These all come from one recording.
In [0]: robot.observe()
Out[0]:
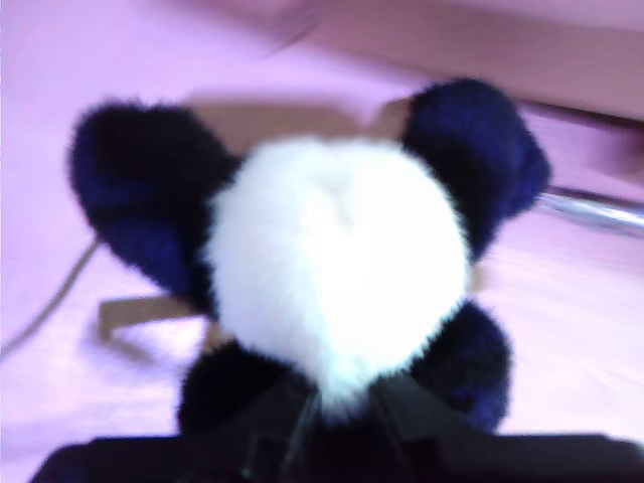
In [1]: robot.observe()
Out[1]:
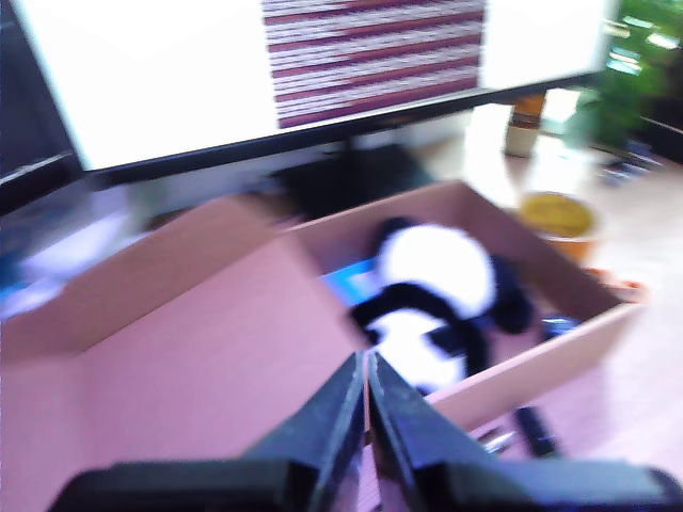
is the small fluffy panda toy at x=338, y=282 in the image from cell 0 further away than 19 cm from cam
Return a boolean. False
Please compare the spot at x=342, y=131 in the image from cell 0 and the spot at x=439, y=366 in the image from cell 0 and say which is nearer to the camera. The spot at x=439, y=366 in the image from cell 0
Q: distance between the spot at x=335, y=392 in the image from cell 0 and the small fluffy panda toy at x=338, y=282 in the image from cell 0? About 2.3 cm
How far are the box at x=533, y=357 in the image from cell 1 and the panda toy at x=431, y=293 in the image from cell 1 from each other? About 8.3 cm
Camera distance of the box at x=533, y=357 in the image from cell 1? About 32.4 cm
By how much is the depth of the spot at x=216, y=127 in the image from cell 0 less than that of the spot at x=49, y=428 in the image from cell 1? 11.1 cm
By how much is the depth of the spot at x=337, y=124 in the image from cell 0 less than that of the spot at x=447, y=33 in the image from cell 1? 20.6 cm
